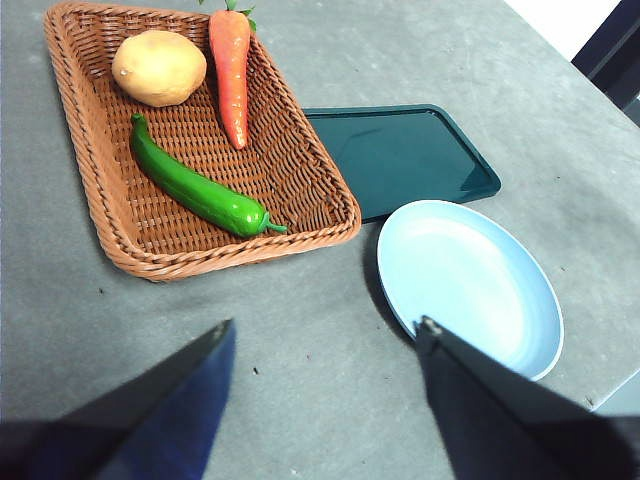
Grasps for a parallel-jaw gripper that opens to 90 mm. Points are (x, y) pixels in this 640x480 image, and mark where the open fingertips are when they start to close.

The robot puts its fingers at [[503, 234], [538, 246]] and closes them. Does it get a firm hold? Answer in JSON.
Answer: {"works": false, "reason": "misses"}

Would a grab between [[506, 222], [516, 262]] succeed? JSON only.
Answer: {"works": false, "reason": "finger_hits_object"}

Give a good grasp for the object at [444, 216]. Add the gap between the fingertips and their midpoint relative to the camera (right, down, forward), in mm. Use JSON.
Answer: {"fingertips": [[518, 321], [564, 379]], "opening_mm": 63, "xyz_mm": [202, 104, 432]}

